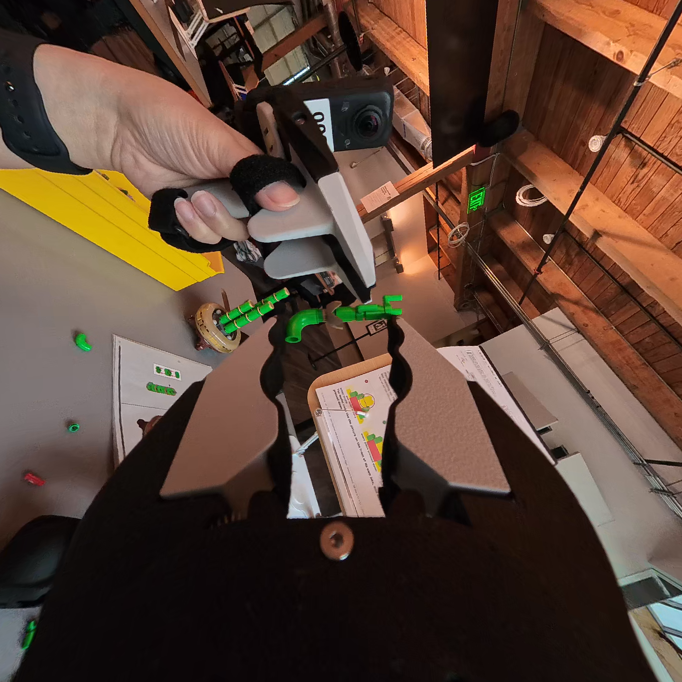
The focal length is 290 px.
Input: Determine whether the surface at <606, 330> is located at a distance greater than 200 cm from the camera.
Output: Yes
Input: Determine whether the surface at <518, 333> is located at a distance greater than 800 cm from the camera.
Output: No
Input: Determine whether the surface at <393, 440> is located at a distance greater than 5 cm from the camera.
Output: Yes
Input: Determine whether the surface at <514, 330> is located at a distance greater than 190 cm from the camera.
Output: Yes
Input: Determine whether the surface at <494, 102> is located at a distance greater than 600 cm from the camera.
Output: No
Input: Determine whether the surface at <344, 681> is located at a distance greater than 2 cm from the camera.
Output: Yes
